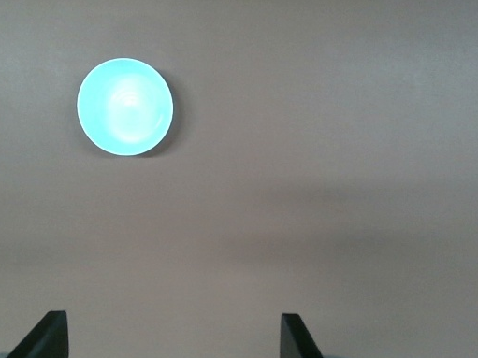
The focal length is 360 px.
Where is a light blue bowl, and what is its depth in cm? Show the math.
Location: (125, 99)
Opposite edges: (90, 72), (159, 141)
Span in pixels = sqrt((159 - 90)^2 + (141 - 72)^2) = 98 px
Physical span: about 12.2 cm
Depth = focal length * physical span / span in pixels = 360 * 12.2 / 98 = 44.8 cm
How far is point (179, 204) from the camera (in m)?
0.519
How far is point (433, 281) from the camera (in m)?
0.544
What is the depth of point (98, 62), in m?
0.483
